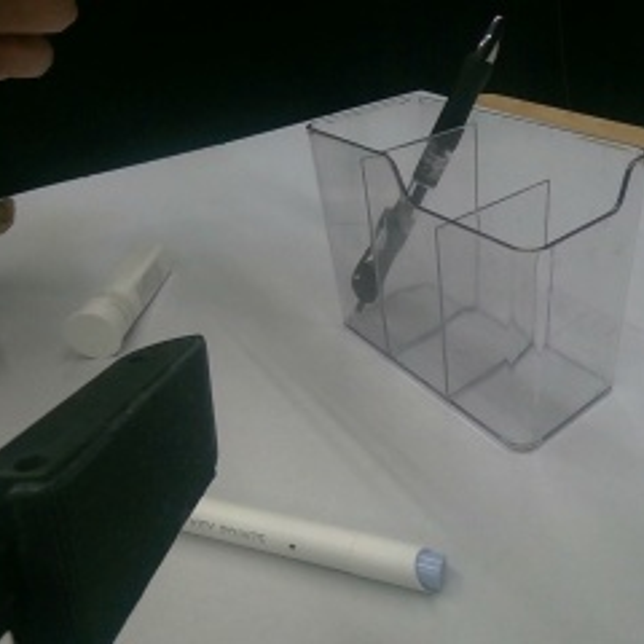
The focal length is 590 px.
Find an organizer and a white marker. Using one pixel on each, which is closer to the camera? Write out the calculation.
Organizer: at (495, 312), depth ≈ 19.4 cm
White marker: at (95, 328), depth ≈ 28.5 cm
Depths: 19.4 < 28.5
Closer to the camera: organizer
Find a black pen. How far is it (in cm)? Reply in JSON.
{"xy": [393, 229], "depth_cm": 22.1}
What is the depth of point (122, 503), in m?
0.065
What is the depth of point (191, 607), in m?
0.179
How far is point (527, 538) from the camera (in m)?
0.191
